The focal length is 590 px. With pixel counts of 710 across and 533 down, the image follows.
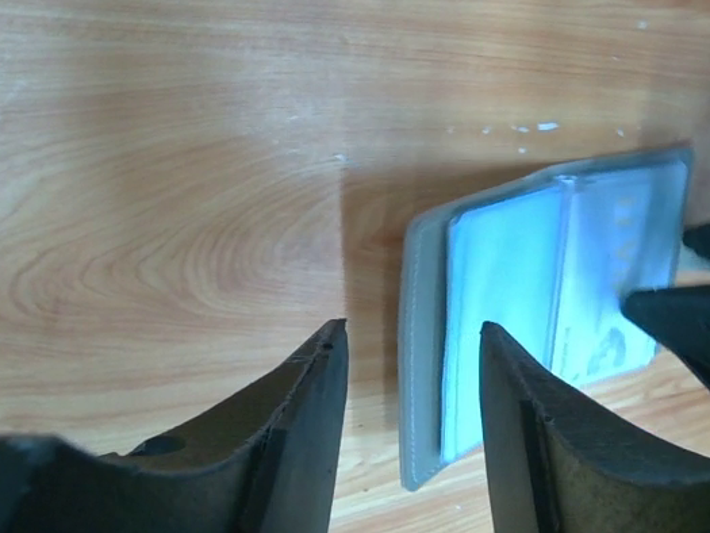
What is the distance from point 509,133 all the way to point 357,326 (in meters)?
0.09

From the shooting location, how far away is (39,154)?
15.1 centimetres

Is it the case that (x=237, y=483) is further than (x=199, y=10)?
No

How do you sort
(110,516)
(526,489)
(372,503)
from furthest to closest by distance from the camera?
(372,503) → (526,489) → (110,516)

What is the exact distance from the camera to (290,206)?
18.1 centimetres

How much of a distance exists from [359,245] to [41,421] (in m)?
0.11

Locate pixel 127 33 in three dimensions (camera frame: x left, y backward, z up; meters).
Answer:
(0.055, -0.149, 0.057)

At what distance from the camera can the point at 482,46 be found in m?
0.19

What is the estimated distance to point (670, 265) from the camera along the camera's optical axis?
247 mm

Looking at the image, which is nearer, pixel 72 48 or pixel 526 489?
pixel 526 489

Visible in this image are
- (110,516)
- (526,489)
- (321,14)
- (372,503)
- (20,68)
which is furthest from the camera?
(372,503)

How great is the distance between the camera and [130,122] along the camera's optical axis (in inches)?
6.14

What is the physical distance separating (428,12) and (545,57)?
49 millimetres

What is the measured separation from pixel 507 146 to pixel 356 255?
0.219ft

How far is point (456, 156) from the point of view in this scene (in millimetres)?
197

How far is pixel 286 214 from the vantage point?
18.1 cm

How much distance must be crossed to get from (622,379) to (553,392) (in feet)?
0.71

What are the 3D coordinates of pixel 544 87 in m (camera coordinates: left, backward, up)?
(-0.067, -0.201, 0.064)

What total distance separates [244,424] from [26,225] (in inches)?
4.07

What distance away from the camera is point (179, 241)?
17.2 centimetres

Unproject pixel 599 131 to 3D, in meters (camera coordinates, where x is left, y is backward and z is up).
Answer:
(-0.095, -0.218, 0.052)

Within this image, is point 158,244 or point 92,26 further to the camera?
point 158,244

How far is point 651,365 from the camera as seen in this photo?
0.944ft
